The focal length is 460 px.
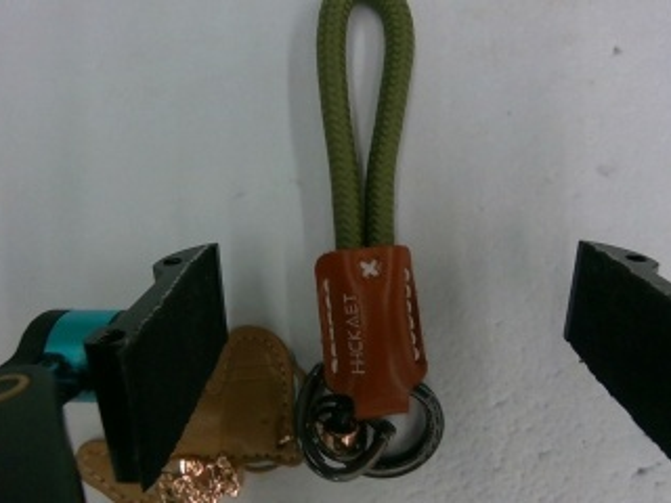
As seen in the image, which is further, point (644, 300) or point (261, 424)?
point (261, 424)

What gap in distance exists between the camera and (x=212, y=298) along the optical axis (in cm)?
9.3

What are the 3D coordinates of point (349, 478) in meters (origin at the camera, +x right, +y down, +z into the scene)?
(0.003, 0.054, 0.108)

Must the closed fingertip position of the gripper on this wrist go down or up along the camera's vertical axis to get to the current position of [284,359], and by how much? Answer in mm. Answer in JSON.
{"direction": "down", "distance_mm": 19}

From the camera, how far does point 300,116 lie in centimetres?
11.7

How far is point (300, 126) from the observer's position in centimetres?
11.7

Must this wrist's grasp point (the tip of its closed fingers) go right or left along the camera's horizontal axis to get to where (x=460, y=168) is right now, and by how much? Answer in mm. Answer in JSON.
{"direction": "right", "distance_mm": 21}

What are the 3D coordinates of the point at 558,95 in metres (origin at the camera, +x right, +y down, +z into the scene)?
(0.059, -0.041, 0.118)

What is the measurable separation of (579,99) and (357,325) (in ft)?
0.276

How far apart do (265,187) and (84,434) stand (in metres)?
0.070

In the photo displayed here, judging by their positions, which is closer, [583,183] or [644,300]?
[644,300]

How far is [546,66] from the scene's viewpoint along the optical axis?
0.118 m

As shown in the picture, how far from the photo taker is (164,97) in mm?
117

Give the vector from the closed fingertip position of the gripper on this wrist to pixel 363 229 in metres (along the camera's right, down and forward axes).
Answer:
(-0.005, -0.014, 0.004)

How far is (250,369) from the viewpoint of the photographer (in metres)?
0.114

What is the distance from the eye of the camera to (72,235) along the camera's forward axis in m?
0.117

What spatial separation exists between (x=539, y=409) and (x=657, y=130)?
8.1cm

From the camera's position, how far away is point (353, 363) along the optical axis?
10.4 cm

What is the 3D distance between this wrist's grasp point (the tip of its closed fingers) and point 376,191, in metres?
0.024

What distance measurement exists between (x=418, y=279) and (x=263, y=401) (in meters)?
0.050

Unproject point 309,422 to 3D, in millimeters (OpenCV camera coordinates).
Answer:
(-6, 41, 109)

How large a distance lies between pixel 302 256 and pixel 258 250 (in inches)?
0.45

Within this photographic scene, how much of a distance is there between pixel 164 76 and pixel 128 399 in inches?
3.38

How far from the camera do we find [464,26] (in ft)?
0.387
